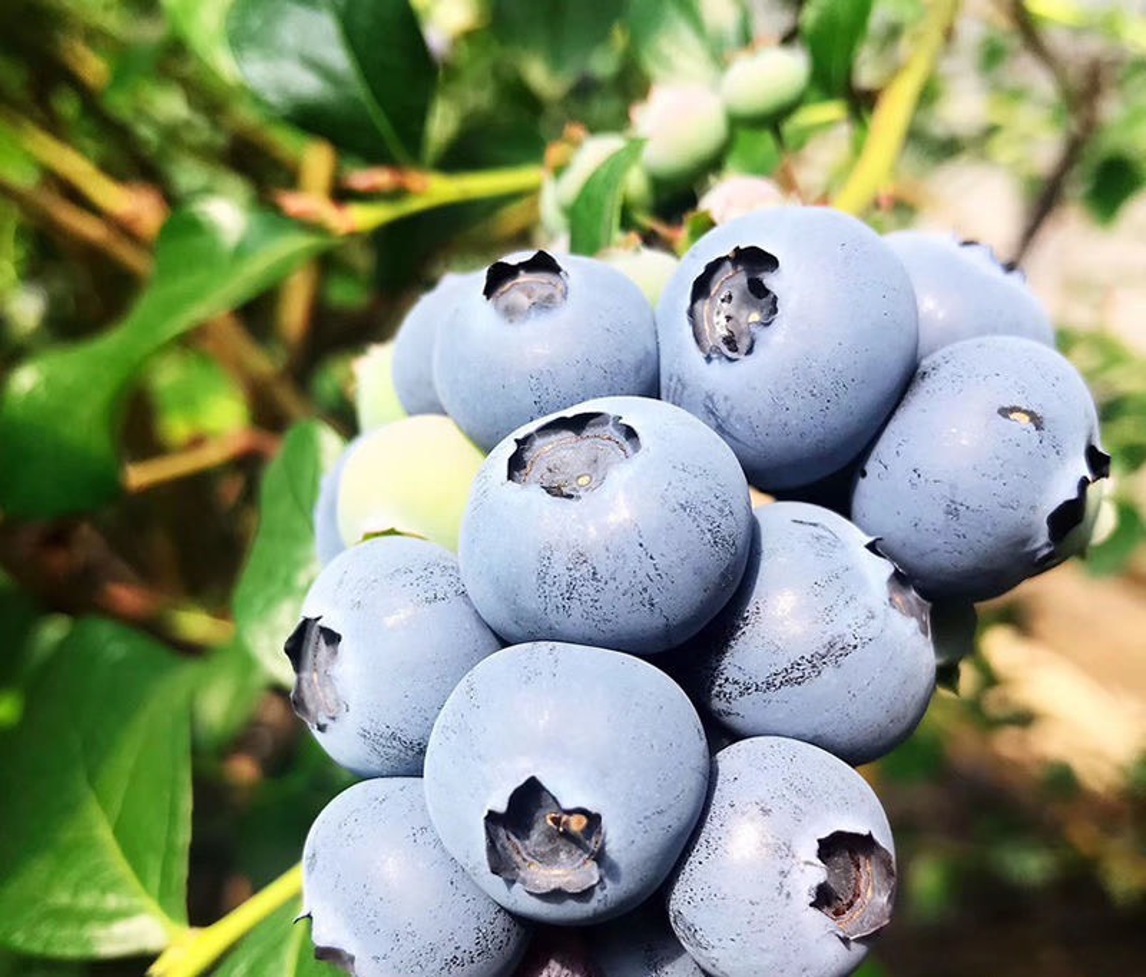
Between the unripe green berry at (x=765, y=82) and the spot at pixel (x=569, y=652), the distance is 5.3 centimetres.
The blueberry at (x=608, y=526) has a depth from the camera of 8.0 centimetres.
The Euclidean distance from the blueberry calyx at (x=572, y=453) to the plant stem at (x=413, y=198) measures 5.2 centimetres.
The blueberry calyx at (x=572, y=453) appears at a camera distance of 8.3 centimetres.
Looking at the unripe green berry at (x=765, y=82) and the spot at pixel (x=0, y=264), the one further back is the spot at pixel (x=0, y=264).
